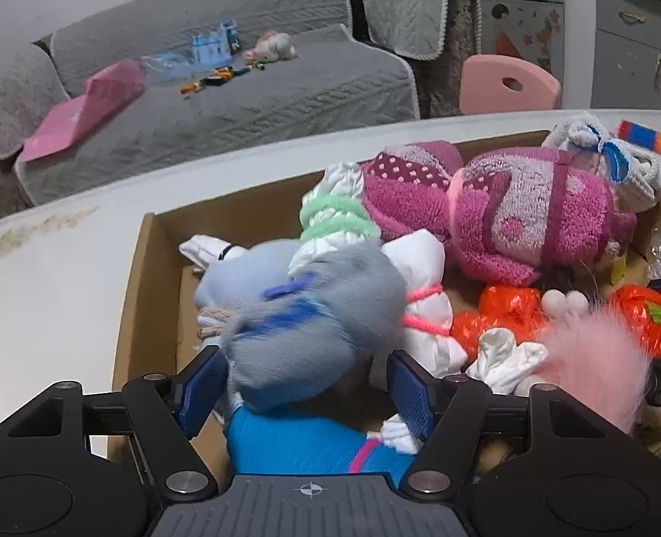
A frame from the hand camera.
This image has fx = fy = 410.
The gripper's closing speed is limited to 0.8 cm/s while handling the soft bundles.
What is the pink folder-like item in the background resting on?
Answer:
The grey sofa
Pick the farther one: the spot at x=384, y=214 or the blue sock located at x=312, y=448. Format: JSON
Answer:
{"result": "spot at x=384, y=214"}
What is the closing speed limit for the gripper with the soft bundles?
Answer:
0.8 cm/s
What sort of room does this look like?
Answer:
It looks like a living area in a home, with a covered sofa behind a white table.
Please tell me the depth of the cardboard box located at x=131, y=311 as seen from the camera. Measure in centimetres. Format: JSON
Answer:
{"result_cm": 17.9}
what depth is the spot at x=456, y=255 at
Measure in centimetres. Format: JSON
Answer:
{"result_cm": 18.8}
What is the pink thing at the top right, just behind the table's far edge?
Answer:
It looks like the back of a pink plastic chair with an oval hole in it.
